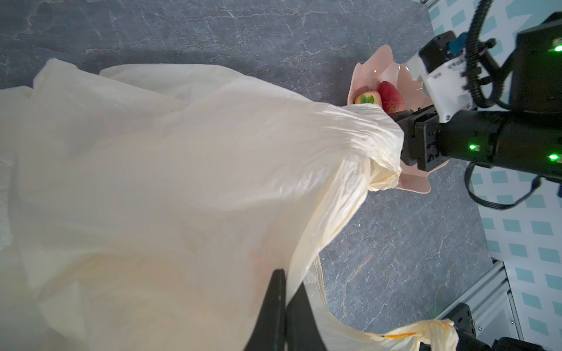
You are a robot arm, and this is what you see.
### Camera distance of the surface at (437, 294)? Give it in inches.
16.7 inches

### Which is the more distant of the surface at (426, 137) and the surface at (389, 274)?
the surface at (389, 274)

### From the camera, how far is the surface at (334, 63)? Give it in inches.
15.4 inches

### I want to know how far the surface at (274, 314) is from the surface at (334, 63). Give it in inches.
16.6 inches

### How far back from the lens is the surface at (400, 320)? Give it in inches.
14.7 inches

### Where along the depth axis is the surface at (274, 314), counting from the camera? Give it in inches.
2.6 inches

